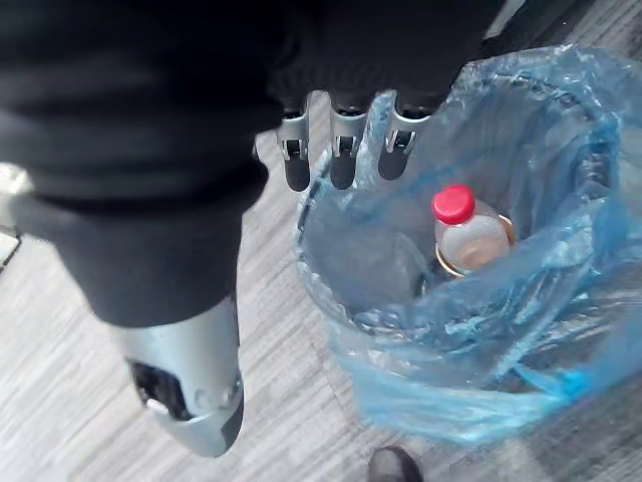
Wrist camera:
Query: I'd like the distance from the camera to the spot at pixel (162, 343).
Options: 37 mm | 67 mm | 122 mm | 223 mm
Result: 67 mm
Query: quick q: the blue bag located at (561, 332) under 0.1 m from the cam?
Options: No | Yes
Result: No
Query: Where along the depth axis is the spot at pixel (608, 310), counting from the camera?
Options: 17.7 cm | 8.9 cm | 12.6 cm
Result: 17.7 cm
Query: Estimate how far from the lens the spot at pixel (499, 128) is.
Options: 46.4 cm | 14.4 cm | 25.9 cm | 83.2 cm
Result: 25.9 cm
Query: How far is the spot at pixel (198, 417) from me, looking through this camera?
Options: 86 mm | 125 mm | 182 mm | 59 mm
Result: 86 mm
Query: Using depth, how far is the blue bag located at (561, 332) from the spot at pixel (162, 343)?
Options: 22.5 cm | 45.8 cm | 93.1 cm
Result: 22.5 cm
